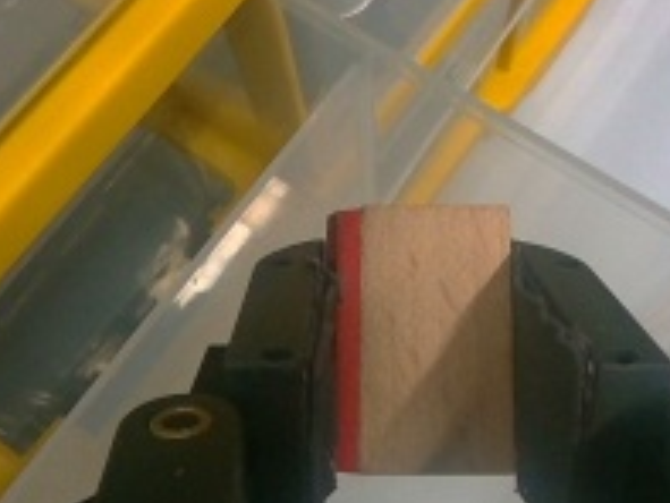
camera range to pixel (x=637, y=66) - 14 in
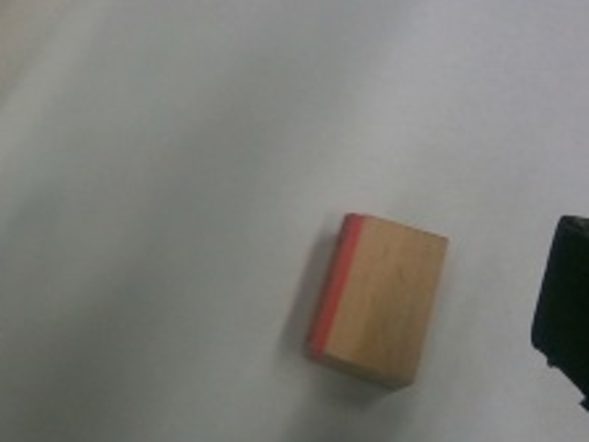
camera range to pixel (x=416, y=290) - 5 in
